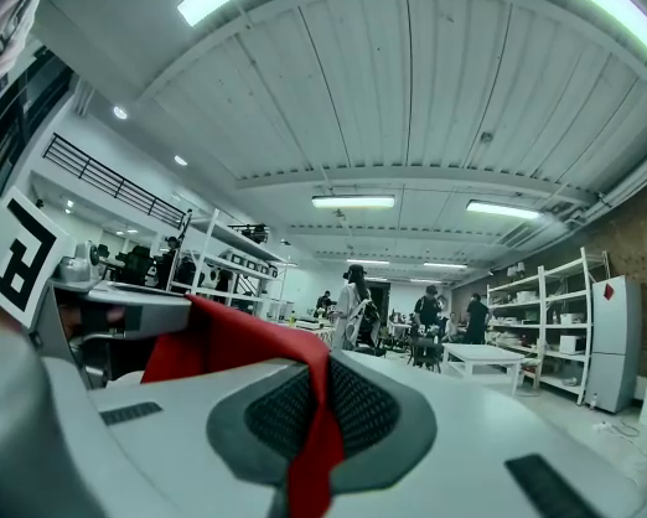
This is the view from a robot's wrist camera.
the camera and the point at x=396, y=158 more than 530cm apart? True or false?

false

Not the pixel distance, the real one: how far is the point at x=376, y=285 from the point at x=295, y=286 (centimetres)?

316.2cm

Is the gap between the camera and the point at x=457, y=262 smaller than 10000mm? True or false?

true

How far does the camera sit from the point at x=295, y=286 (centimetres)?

619.7cm

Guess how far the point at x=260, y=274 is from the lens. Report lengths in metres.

3.331m

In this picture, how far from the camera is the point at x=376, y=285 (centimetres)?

714.1cm

